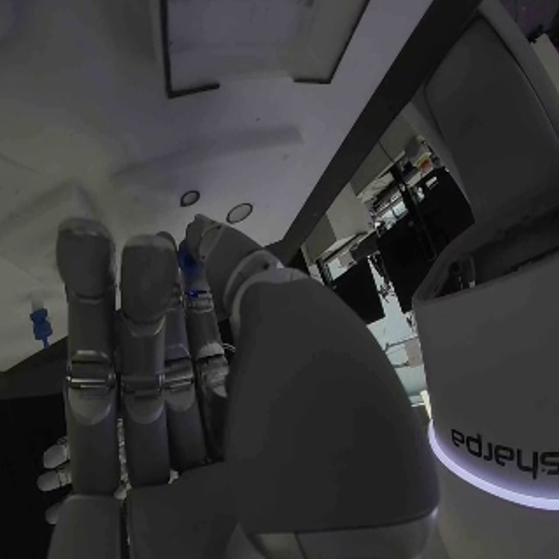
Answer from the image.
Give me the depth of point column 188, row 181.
I'd estimate 120mm.
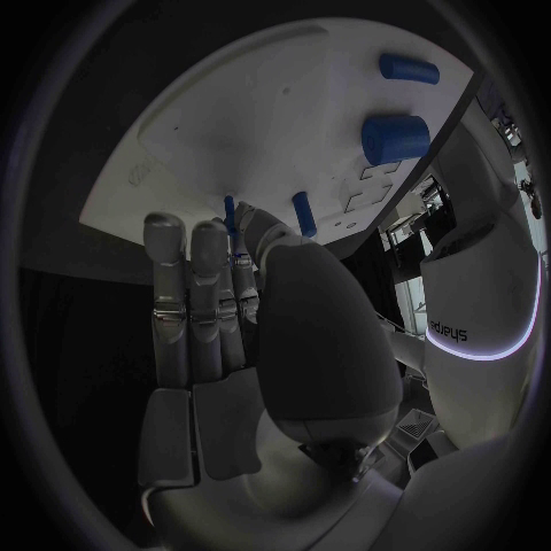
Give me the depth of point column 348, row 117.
I'd estimate 85mm.
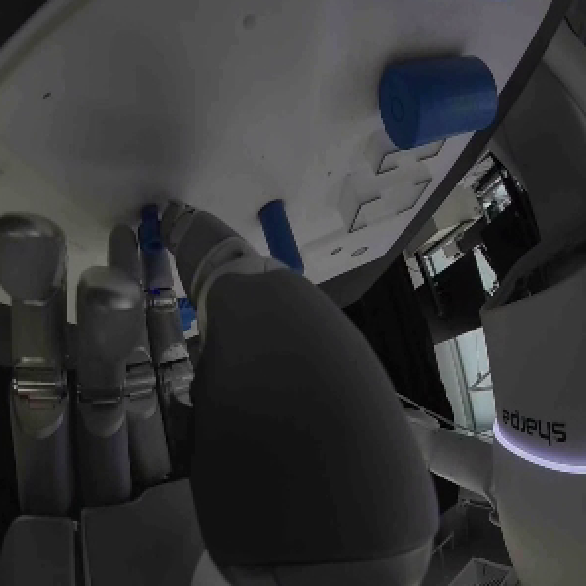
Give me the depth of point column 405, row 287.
I'd estimate 1721mm.
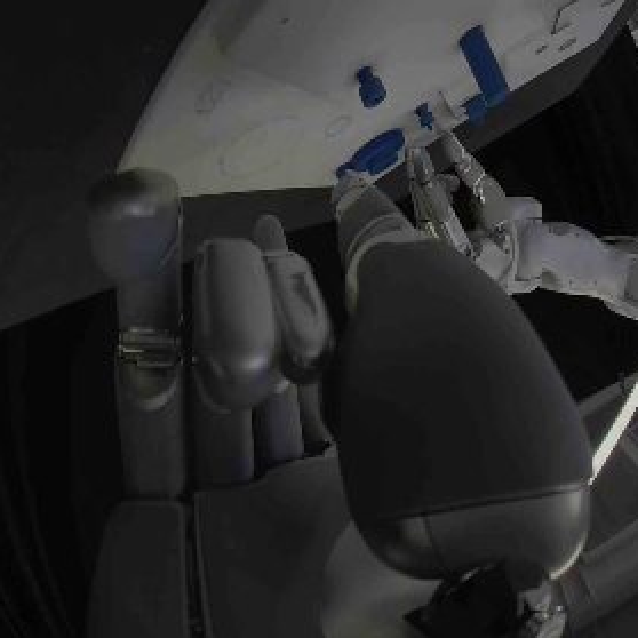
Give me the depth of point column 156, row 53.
I'd estimate 85mm.
